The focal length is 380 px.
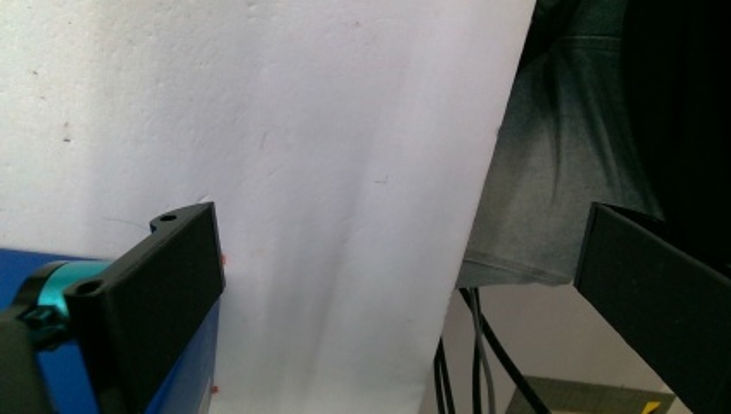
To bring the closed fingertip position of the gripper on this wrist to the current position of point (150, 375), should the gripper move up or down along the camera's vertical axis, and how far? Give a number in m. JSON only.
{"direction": "down", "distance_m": 0.024}

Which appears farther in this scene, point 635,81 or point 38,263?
point 635,81

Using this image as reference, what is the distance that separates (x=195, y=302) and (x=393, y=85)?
0.15 m

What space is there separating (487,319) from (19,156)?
3.410 feet

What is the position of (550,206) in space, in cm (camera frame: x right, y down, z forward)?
(15.7, -0.1, 31.6)

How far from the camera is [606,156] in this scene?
309 millimetres

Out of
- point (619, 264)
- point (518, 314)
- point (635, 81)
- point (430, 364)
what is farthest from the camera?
point (518, 314)

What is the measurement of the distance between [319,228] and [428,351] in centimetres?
11.5

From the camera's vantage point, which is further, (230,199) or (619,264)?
(230,199)

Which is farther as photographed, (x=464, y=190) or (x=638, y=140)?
(x=638, y=140)

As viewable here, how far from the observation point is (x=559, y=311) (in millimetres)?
1050

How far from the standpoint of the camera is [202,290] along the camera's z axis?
9.0cm

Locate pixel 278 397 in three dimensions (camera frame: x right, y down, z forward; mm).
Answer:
(-59, 128, 250)

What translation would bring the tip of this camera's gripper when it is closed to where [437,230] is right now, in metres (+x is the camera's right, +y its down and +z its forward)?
(0.033, 0.006, 0.112)

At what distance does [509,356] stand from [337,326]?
101.6cm

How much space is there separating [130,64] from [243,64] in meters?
0.05

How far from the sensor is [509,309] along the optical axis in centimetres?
102.5

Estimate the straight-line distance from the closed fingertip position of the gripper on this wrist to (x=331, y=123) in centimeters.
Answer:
10.3

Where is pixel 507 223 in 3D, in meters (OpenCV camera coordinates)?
(0.121, 0.014, 0.319)

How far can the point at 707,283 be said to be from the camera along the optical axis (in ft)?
0.21

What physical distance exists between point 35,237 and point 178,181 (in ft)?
0.27

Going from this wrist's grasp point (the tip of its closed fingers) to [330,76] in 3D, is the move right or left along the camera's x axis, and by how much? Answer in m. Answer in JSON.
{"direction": "left", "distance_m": 0.028}

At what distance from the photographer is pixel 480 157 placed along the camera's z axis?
0.704 feet

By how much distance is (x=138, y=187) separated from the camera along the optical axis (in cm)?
19.6

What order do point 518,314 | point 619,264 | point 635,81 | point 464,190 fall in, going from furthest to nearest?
1. point 518,314
2. point 635,81
3. point 464,190
4. point 619,264

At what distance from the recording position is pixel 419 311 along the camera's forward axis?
0.795ft

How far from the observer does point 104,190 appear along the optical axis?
194mm
